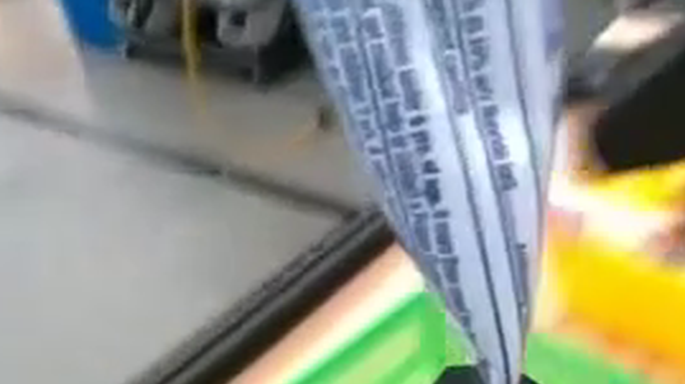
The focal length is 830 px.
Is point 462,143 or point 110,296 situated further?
point 110,296

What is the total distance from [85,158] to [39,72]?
1.04 metres

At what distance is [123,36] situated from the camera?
3723mm

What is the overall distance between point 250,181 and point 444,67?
2.47 metres

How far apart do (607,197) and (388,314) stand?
0.14 meters

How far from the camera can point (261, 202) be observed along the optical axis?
7.938 ft

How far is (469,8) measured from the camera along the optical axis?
0.09 metres

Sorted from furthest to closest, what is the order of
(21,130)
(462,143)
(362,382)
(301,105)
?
(21,130) > (301,105) > (362,382) > (462,143)

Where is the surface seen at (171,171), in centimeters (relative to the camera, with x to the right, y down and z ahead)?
(-53.9, -5.9, 271.0)

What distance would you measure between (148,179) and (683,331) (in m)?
2.44

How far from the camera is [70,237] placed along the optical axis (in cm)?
243.4

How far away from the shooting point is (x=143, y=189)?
8.637ft

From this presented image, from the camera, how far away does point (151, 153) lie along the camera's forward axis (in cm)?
284.8

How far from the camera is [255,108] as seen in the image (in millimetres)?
3038

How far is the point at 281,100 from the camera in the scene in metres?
3.07

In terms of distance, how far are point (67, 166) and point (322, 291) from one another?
8.362 feet

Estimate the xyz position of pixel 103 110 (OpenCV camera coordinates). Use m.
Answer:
(-0.899, -0.301, 3.253)

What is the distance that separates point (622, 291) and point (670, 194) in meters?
0.09

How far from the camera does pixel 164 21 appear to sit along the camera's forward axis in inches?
137.66

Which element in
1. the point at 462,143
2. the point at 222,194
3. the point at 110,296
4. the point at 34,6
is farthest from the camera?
the point at 34,6

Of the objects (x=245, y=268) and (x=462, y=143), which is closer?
(x=462, y=143)

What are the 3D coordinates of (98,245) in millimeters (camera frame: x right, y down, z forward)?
(-682, 155, 2376)

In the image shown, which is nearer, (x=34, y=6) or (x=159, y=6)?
(x=159, y=6)
